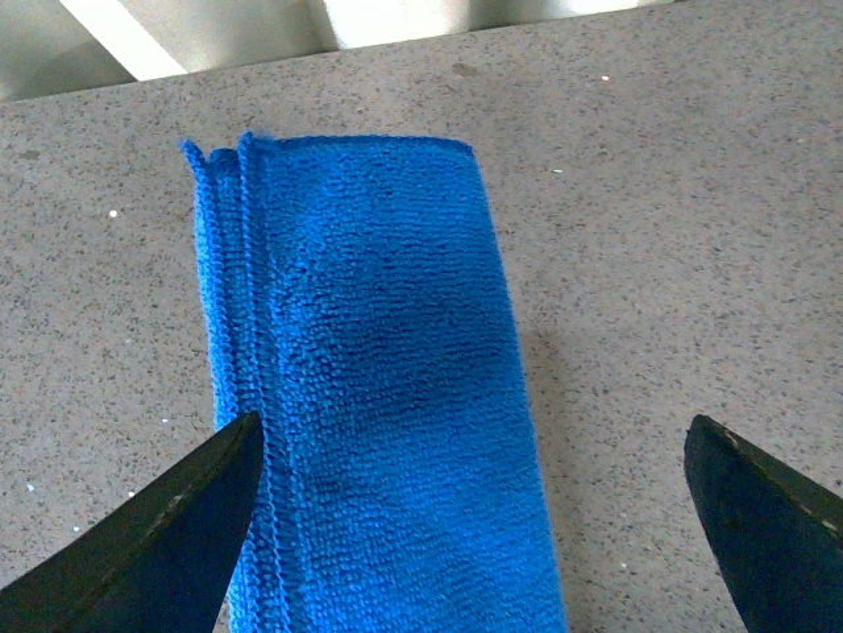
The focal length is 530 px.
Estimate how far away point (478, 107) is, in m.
0.319
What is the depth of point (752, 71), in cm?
31.3
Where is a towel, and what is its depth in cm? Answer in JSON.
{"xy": [376, 397], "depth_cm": 13.4}
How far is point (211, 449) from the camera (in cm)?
8.6
